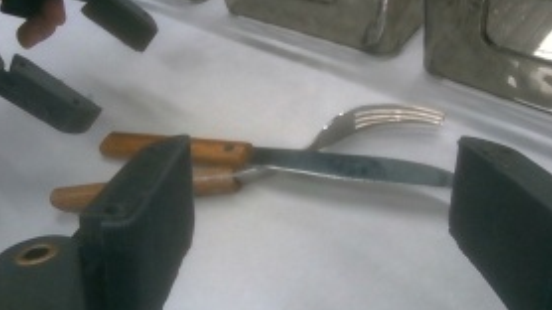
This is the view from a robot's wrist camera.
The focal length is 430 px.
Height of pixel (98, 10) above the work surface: 6cm
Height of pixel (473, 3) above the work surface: 5cm
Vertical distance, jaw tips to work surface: 8cm
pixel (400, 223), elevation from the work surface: 0cm
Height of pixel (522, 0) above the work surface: 6cm
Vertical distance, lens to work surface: 17cm
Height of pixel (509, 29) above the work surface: 4cm
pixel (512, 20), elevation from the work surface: 5cm
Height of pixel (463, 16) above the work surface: 4cm
